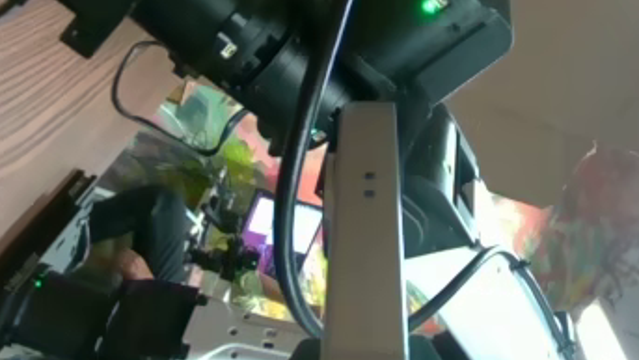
camera depth of the spot at [628, 312]:
304 cm.
distance from camera to the spot at [267, 200]:
252 cm.
measured depth of the spot at [8, 157]:
43 cm.
the spot at [561, 69] range from camera:
88 cm.
